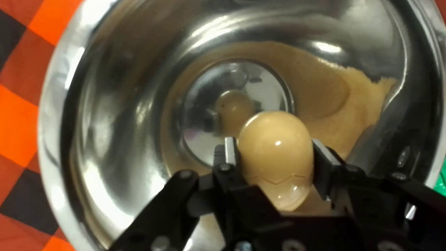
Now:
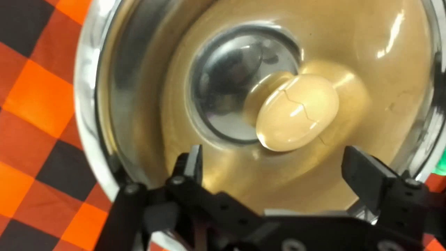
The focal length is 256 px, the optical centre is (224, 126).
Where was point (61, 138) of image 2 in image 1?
[29, 167]
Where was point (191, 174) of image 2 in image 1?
on the gripper
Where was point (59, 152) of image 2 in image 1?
[26, 183]
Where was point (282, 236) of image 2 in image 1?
on the gripper
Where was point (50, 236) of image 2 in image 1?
out of view
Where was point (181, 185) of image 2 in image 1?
on the gripper
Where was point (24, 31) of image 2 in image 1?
out of view
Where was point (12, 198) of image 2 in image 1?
out of view
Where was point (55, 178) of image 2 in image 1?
[21, 210]
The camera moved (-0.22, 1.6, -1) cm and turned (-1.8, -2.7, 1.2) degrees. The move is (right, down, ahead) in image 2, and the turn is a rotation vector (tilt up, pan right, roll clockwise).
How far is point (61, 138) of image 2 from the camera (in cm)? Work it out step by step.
Same point in image 1: (29, 167)
Lens distortion: small
With the camera's turn undone = (29, 167) rotated by (1.8, 2.7, -1.2) degrees = (49, 161)
Parallax in y = 161 - 138 = 23 px
Pixels from centre = 161 - 126 = 35 px
Depth = (focal length * move down - pixels from centre * move ahead) / parallax = (256 * 1.6 - 35 * (-1)) / 23 = (409.6 - (-35)) / 23 = 444.6 / 23 = 19.3 cm
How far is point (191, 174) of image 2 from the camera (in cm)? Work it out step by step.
Same point in image 1: it moves with the camera, so can't triangulate
Estimated depth ≈ 12.3 cm
